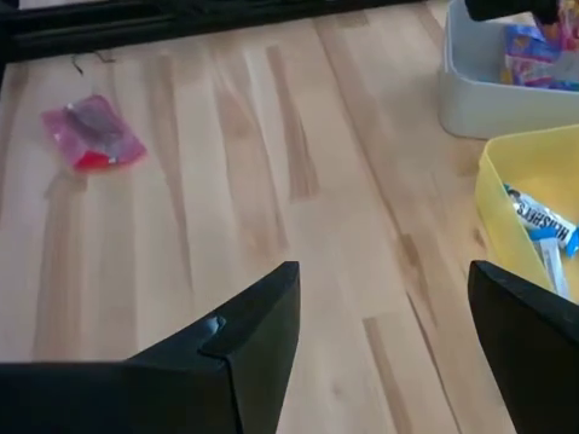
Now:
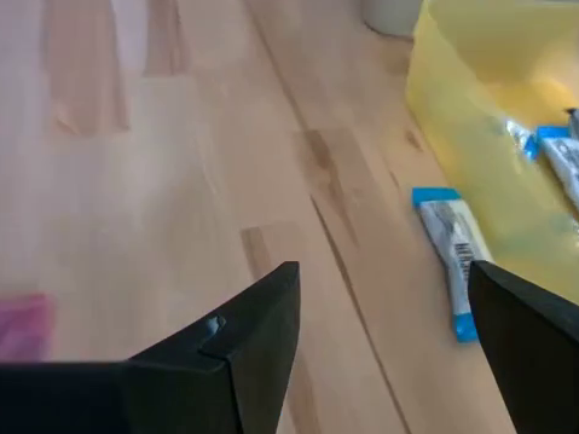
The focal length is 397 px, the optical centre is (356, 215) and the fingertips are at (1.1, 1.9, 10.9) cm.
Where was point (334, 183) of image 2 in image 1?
[421, 278]
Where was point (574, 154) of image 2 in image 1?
out of view
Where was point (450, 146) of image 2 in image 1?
[505, 245]
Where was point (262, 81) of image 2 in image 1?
[368, 196]
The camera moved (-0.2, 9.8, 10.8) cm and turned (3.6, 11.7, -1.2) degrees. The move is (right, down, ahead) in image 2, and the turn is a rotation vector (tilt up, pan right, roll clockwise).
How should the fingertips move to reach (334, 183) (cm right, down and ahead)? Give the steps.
Same point in image 1: (421, 278)
Lens distortion: small
Corrected for the turn = (421, 278) rotated by (-3.6, -11.7, 1.2) degrees = (338, 304)
Shift in y = 304 - 183 = 121 px
Pixels from centre = 304 - 215 = 89 px
Depth = (focal length * move down - pixels from centre * move ahead) / shift = (397 * 9.8 - 89 * 10.8) / 121 = (3890.6 - 961.2) / 121 = 2929.4 / 121 = 24.2 cm
Right of the camera = (x - centre x) * depth / focal length = (334 - 356) * 24.2 / 397 = -1.3 cm
Down from the camera = (y - centre y) * depth / focal length = (183 - 215) * 24.2 / 397 = -2.0 cm
From the fingertips = (right, down, depth) - fingertips = (-1.3, -2.0, 24.2) - (1.1, 1.9, 10.9) = (-2.4, -3.9, 13.3) cm
Is that point where the fingertips would close? no
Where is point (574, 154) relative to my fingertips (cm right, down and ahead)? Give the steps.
Same point in image 1: out of view, so can't triangulate
Depth ~ 27.7 cm
Right of the camera ~ 15.4 cm
Down from the camera ~ -4.4 cm
From the fingertips = (right, down, depth) - fingertips = (15.4, -4.4, 27.7) - (1.1, 1.9, 10.9) = (14.3, -6.3, 16.8) cm
Is that point where the fingertips would close? no
